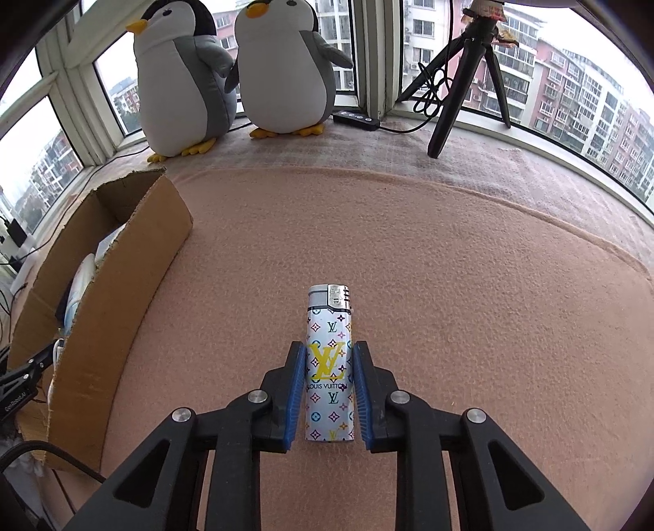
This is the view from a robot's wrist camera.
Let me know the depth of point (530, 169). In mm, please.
236 mm
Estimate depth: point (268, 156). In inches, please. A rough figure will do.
11 in
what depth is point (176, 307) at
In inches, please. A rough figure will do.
7 in
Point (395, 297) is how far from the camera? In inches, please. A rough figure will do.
6 in
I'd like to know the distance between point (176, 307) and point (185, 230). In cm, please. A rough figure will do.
7 cm
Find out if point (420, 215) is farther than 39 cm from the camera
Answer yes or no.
no
